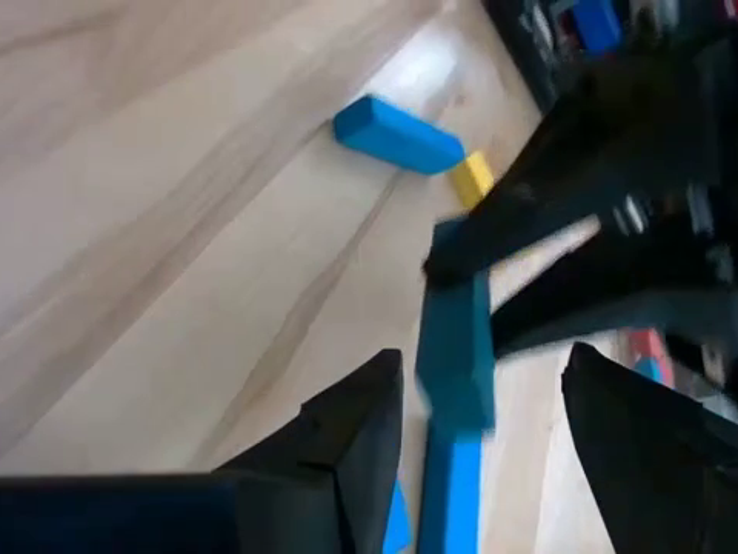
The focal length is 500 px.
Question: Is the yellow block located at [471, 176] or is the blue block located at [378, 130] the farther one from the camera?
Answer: the yellow block

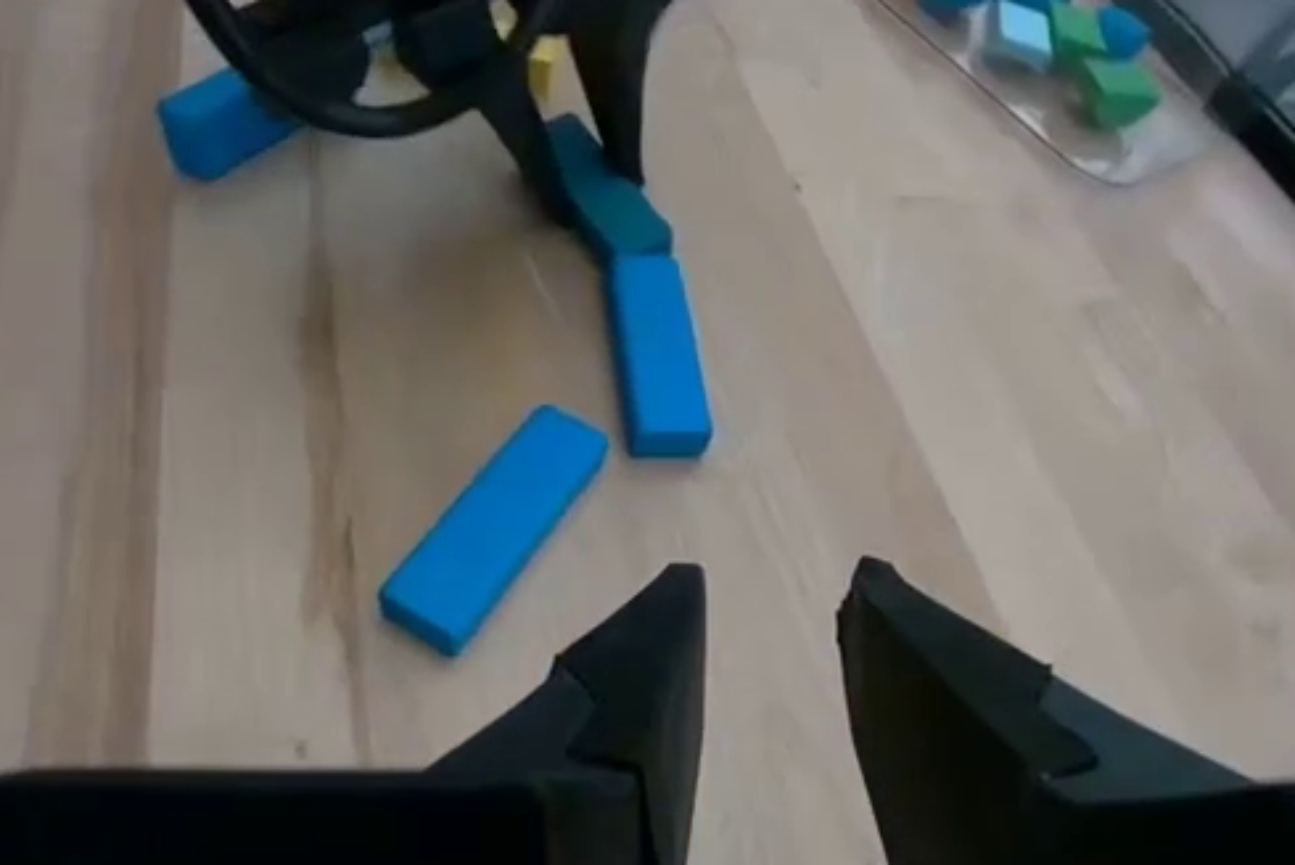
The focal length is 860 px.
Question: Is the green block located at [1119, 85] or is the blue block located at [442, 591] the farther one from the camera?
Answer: the green block

